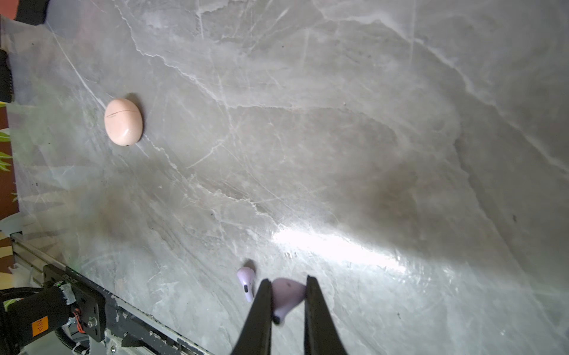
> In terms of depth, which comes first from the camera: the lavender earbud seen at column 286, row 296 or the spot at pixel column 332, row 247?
The lavender earbud seen at column 286, row 296.
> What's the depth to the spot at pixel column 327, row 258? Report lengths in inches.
Roughly 6.1 inches.
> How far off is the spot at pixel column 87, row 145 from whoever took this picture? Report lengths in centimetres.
Roughly 29.2 centimetres.
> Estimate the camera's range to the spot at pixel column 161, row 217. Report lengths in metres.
Roughly 0.236 metres.
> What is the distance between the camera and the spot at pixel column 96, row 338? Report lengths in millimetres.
Roughly 318 millimetres.
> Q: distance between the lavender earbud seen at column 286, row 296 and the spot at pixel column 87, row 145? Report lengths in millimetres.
Roughly 366 millimetres.
